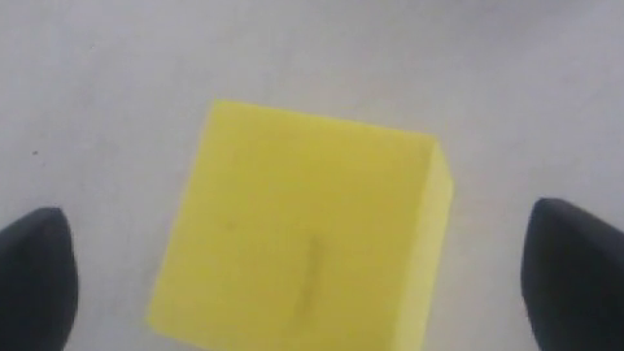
Question: The yellow cube within 0.05 m of the fingers' ends? Reply YES or NO.
Answer: YES.

